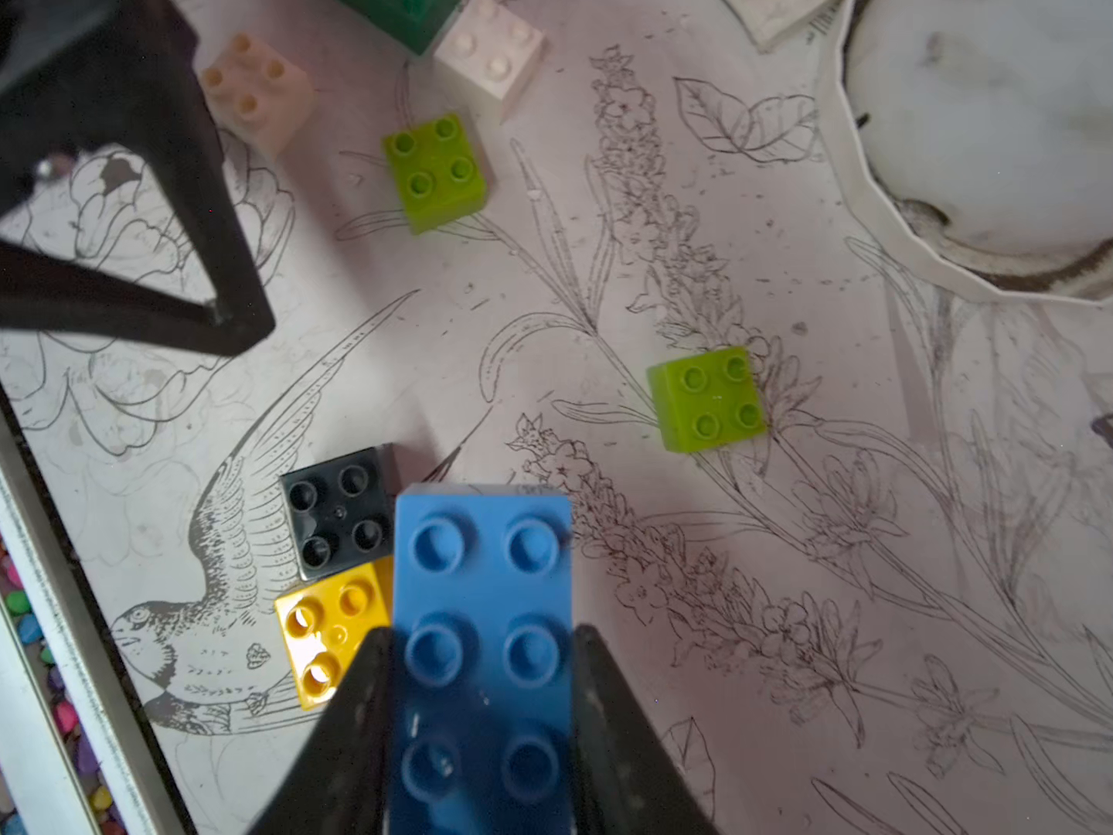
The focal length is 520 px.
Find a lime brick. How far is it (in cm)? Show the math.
Pixel: (706, 401)
Edges: (656, 413), (755, 388)
Size in pixels = sqrt((755 - 656)**2 + (413 - 388)**2) = 102 px
True size ~ 3.6 cm
Distance = focal length * true size / size in pixels = 520 * 3.6 / 102 = 18.4 cm
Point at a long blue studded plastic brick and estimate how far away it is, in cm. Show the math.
Pixel: (480, 762)
Edges: (395, 659), (568, 659)
Size in pixels = 568 - 395 = 173 px
True size ~ 2.9 cm
Distance = focal length * true size / size in pixels = 520 * 2.9 / 173 = 8.7 cm
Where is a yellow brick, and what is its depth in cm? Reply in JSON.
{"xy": [331, 614], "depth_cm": 15.8}
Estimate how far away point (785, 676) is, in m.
0.20
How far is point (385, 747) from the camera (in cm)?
8.4
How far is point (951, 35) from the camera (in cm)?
17.1
